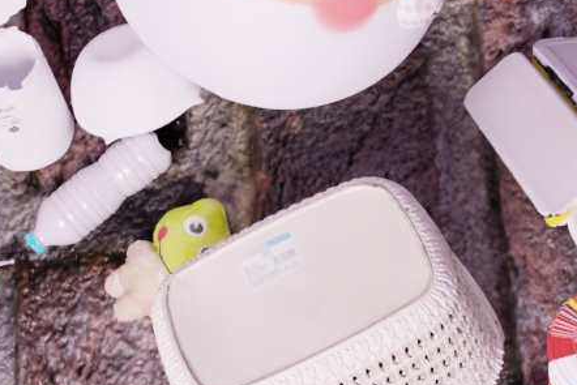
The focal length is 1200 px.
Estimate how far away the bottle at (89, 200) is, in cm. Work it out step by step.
Edges: (28, 246), (158, 138)
Physical span ≈ 13.9 cm
Apparent span = √((158 - 28)² + (246 - 138)²) = 169 px
Distance from the camera = focal length × physical span / apparent span = 1200 × 13.9 / 169 = 98.7 cm
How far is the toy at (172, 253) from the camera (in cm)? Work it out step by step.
Edges: (113, 311), (222, 204)
Physical span ≈ 12.2 cm
Apparent span = √((222 - 113)² + (311 - 204)²) = 153 px
Distance from the camera = focal length × physical span / apparent span = 1200 × 12.2 / 153 = 95.7 cm
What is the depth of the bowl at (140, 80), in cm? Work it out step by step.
Edges: (82, 48), (169, 123)
Physical span ≈ 9.5 cm
Apparent span = √((169 - 82)² + (123 - 48)²) = 115 px
Distance from the camera = focal length × physical span / apparent span = 1200 × 9.5 / 115 = 99.1 cm
